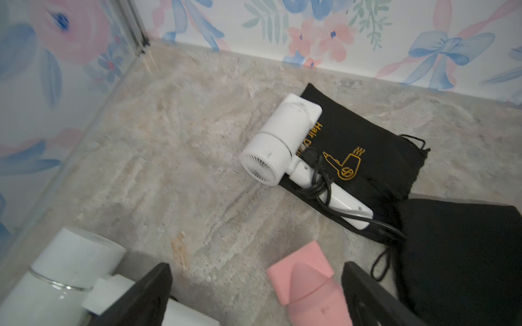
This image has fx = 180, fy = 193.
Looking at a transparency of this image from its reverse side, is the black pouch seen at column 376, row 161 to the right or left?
Left.
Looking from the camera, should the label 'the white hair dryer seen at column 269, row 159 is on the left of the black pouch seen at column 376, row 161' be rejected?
No.
